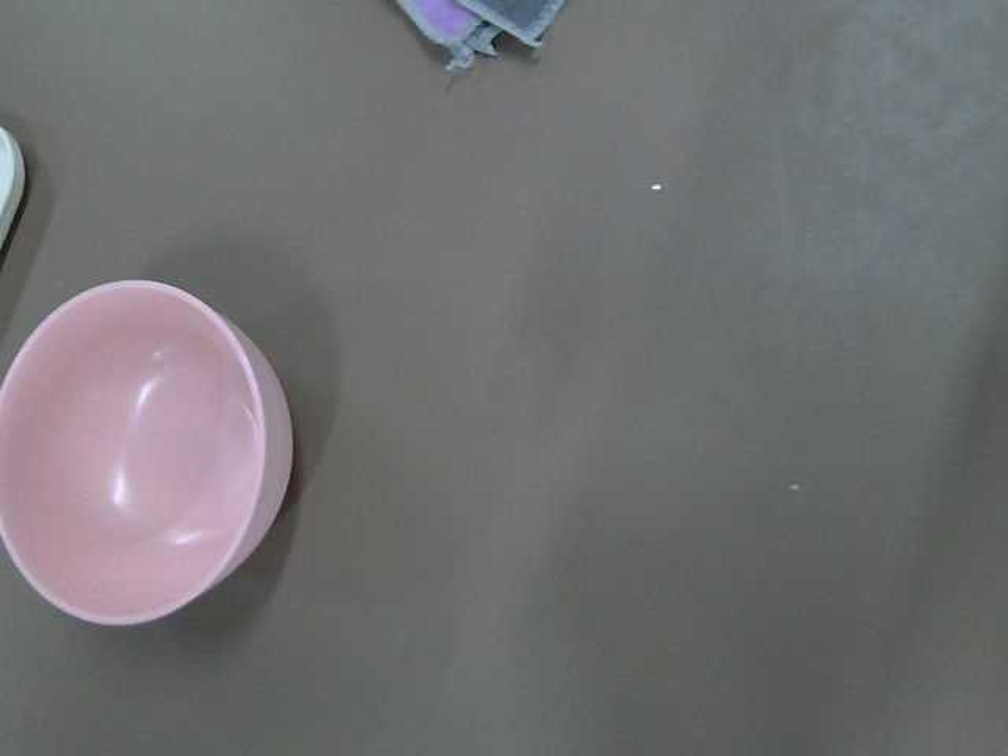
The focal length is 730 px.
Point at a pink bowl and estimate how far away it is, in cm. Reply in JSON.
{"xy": [145, 421], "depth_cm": 33.7}
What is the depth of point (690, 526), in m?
0.274
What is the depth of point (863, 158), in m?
0.272
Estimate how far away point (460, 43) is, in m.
0.317
